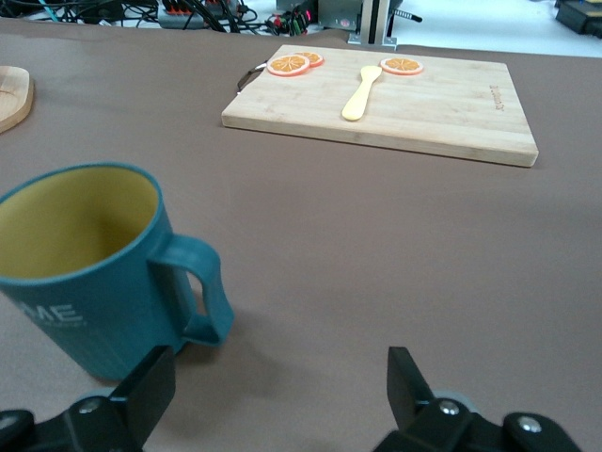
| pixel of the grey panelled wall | Grey panelled wall not visible |
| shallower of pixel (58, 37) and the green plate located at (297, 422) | Not visible |
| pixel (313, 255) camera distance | 276 mm |
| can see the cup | Yes |
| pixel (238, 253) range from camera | 278 mm |
